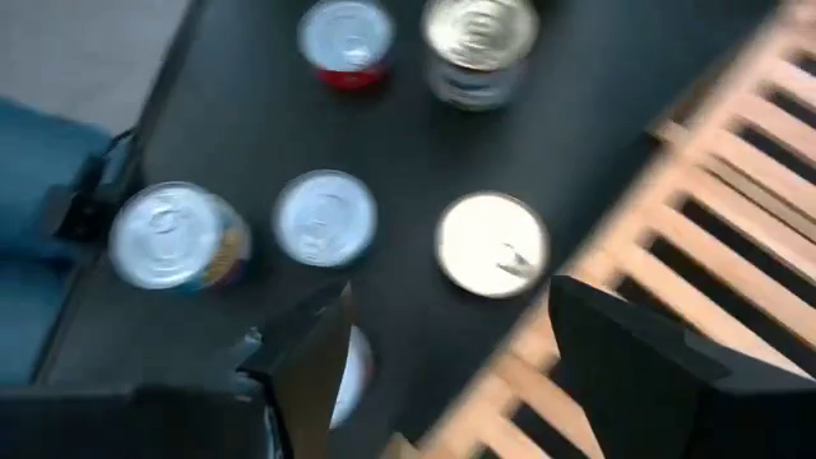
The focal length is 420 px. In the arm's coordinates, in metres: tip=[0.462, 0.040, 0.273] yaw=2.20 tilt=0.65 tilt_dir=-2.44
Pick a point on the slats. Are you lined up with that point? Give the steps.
Slats: pixel (727, 167)
Spot straight below the gripper: (435, 337)
Gap right in the image ≈ 0.151 m
Gap up in the image ≈ 0.079 m
Image right, in the arm's axes = (cos(yaw), sin(yaw)) = (cos(2.20), sin(2.20)) = (-0.589, 0.808)
Image up, in the arm's axes = (-sin(yaw), cos(yaw)) = (-0.808, -0.589)
Move = gap right * image right + gap up * image up = 0.151 * (-0.589, 0.808) + 0.079 * (-0.808, -0.589) = (-0.153, 0.075) m
New position = tip + move = (0.462, 0.040) + (-0.153, 0.075) = (0.309, 0.115) m
Distance to move = sqrt((-0.153)^2 + 0.075^2) = 0.170 m
Lined up (within 0.02 m)? 0.170 >= 0.02, so no
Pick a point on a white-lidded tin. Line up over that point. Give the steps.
White-lidded tin: pixel (491, 246)
Spot straight below the gripper: (435, 337)
Gap right in the image ≈ 0.046 m
Gap up in the image ≈ 0.070 m
Image right, in the arm's axes = (cos(yaw), sin(yaw)) = (cos(2.20), sin(2.20)) = (-0.589, 0.808)
Image up, in the arm's axes = (-sin(yaw), cos(yaw)) = (-0.808, -0.589)
Move = gap right * image right + gap up * image up = 0.046 * (-0.589, 0.808) + 0.070 * (-0.808, -0.589) = (-0.084, -0.004) m
New position = tip + move = (0.462, 0.040) + (-0.084, -0.004) = (0.378, 0.036) m
Distance to move = sqrt((-0.084)^2 + (-0.004)^2) = 0.084 m
Lined up to begin with (within 0.02 m)? 0.084 >= 0.02, so no
